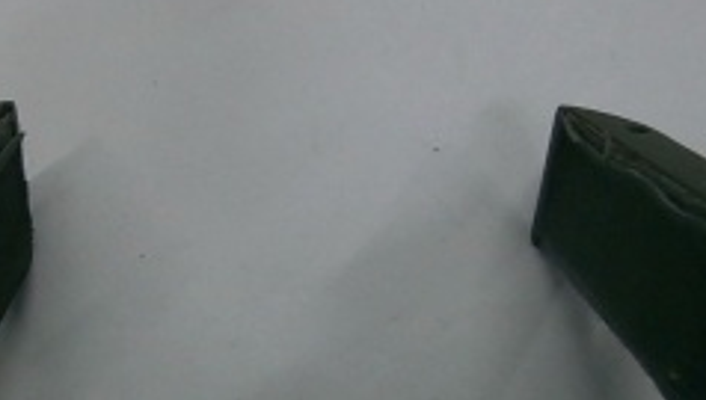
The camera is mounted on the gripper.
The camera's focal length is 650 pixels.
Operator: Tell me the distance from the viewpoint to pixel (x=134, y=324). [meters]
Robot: ~0.093 m
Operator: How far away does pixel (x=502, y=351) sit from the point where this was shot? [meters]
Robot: ~0.102 m
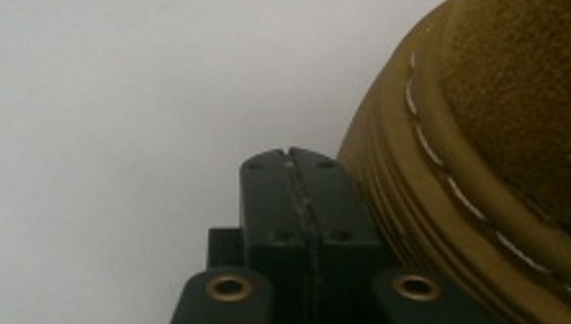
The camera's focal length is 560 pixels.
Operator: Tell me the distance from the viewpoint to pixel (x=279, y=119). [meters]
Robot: ~0.153 m
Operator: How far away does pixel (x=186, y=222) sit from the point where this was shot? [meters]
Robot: ~0.132 m
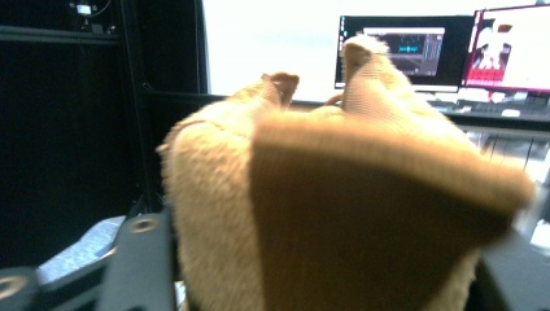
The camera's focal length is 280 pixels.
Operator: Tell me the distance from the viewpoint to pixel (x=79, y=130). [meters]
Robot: ~1.155 m
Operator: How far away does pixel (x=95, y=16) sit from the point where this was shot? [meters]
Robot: ~1.081 m
